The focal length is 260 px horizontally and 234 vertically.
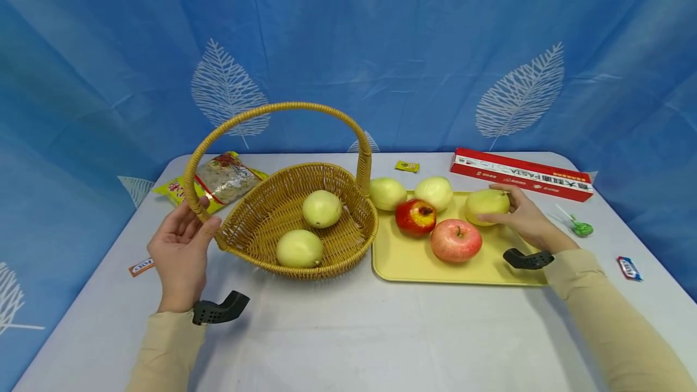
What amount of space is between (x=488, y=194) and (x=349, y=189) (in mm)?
253

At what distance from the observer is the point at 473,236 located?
413mm

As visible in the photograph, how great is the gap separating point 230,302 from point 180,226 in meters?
0.127

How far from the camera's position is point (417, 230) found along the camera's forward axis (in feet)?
1.497

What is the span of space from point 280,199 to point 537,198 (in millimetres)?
549

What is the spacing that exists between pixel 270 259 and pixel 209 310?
15.1 centimetres

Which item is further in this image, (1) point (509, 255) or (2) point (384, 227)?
(2) point (384, 227)

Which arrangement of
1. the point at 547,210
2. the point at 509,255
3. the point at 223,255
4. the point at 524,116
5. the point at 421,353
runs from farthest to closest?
1. the point at 524,116
2. the point at 547,210
3. the point at 223,255
4. the point at 509,255
5. the point at 421,353

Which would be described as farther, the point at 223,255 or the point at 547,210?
the point at 547,210

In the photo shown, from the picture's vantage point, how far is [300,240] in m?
0.404

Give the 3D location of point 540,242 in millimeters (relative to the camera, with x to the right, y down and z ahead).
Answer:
(302, 80, 395)

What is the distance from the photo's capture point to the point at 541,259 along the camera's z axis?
15.20 inches

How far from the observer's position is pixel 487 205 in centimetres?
45.4

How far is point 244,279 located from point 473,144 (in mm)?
628

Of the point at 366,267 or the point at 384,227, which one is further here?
the point at 384,227

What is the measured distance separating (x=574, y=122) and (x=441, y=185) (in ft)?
1.306

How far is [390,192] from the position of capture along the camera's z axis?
48.4cm

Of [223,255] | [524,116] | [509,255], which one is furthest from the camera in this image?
[524,116]

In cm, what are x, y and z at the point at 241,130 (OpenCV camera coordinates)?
(-24.7, -17.2, 60.3)

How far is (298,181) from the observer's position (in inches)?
21.48

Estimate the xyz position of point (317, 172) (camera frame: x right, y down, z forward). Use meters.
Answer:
(-0.060, -0.055, 0.531)

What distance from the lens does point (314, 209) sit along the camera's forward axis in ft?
1.492

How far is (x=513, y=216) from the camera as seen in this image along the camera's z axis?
0.423m
